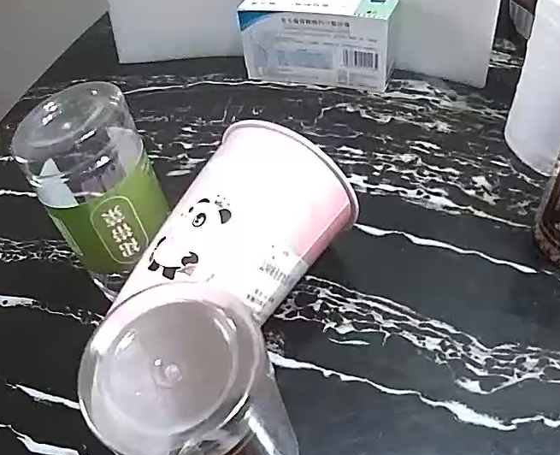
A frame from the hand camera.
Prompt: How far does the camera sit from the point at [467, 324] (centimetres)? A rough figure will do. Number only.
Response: 27

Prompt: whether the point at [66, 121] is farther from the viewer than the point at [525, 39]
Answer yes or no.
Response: No.

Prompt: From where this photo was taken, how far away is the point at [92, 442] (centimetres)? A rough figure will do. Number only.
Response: 26

